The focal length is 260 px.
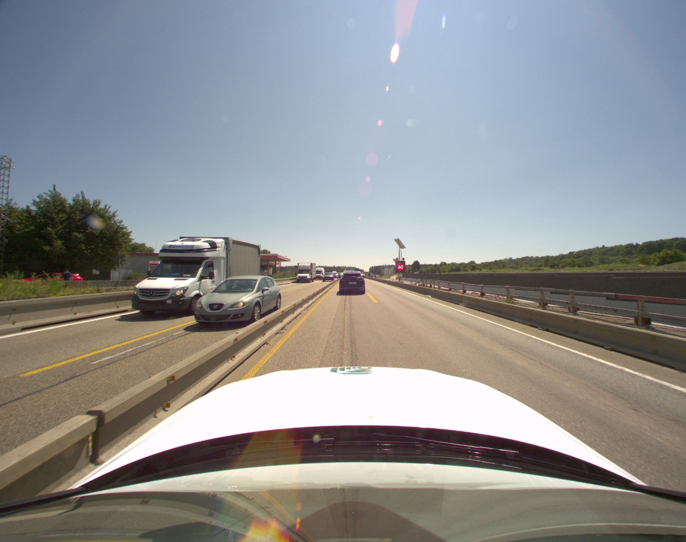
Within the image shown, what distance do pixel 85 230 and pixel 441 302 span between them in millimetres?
34040

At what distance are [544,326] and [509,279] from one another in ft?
200

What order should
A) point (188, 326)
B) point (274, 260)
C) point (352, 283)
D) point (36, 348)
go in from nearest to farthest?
1. point (36, 348)
2. point (188, 326)
3. point (352, 283)
4. point (274, 260)

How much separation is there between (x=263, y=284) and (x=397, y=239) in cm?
2931

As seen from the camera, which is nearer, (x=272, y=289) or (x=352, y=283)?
(x=272, y=289)

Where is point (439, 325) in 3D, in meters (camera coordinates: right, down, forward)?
(2.53, 1.53, 7.05)

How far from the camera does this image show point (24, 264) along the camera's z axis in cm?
2243

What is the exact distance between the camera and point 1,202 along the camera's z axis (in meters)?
23.1

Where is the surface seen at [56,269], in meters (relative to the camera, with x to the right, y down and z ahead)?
(-27.53, 0.02, 24.25)

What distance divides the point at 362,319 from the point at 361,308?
96.8 inches

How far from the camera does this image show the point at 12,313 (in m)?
6.79

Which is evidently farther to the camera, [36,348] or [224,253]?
[224,253]

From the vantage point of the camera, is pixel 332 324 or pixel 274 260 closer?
pixel 332 324

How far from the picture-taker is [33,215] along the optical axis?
2239cm

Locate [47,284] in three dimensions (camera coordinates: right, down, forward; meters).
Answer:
(-21.00, 1.01, 17.95)

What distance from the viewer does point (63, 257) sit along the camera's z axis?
24283 millimetres

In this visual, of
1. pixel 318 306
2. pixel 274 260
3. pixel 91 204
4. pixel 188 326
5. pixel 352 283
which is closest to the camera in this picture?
pixel 188 326

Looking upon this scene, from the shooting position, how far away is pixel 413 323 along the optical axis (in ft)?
24.6

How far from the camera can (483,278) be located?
233 feet

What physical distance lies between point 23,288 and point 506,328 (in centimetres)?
2600

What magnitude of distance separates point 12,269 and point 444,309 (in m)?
35.3

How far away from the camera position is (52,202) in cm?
2369

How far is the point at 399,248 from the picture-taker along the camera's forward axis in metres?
36.2
